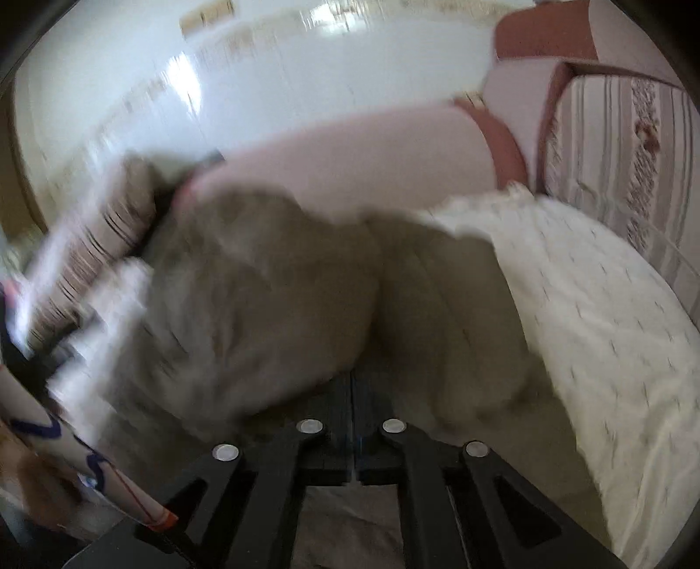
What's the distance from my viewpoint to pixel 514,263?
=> 30.7 cm.
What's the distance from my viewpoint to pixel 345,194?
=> 46.8 cm.
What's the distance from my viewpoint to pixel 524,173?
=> 45.1 cm.
